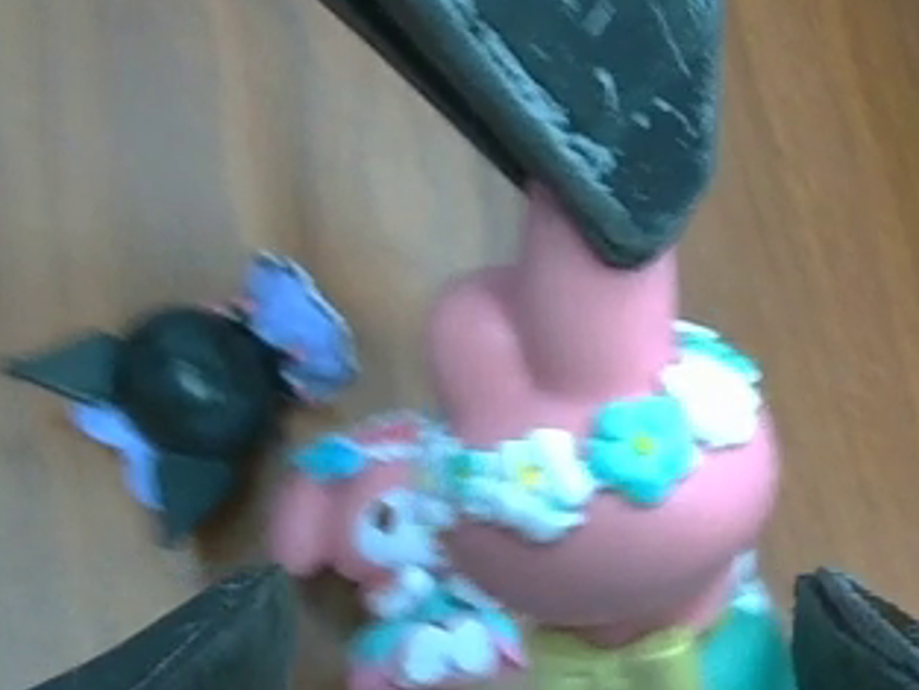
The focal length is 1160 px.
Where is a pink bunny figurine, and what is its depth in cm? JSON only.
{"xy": [356, 518], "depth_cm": 22.9}
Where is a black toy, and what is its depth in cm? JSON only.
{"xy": [186, 394], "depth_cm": 23.1}
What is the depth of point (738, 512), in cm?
12.4
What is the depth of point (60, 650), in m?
0.241
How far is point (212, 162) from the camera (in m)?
0.277
